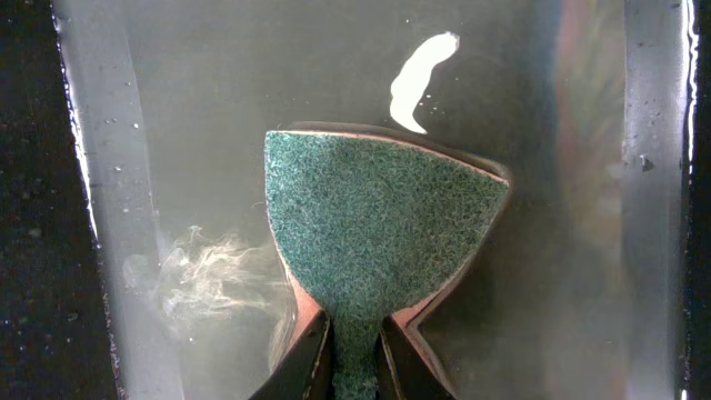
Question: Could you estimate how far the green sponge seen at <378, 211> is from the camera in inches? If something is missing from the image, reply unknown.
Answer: 3.2 inches

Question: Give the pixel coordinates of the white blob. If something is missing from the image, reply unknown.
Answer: <421, 78>

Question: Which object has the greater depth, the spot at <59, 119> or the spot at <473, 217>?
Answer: the spot at <59, 119>

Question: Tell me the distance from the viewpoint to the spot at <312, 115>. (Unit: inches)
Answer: 4.0 inches

